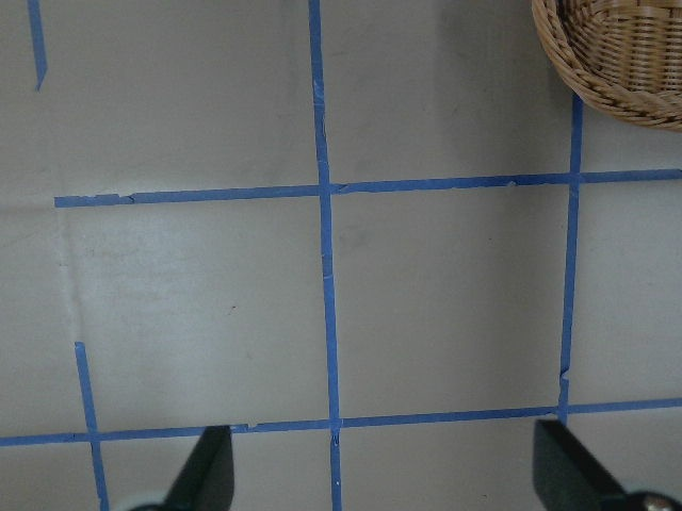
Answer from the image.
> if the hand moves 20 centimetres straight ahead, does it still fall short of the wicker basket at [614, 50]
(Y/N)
Y
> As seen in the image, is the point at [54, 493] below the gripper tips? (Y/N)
Y
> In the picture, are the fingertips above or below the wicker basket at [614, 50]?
below
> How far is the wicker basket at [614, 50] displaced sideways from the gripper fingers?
22.7 centimetres right
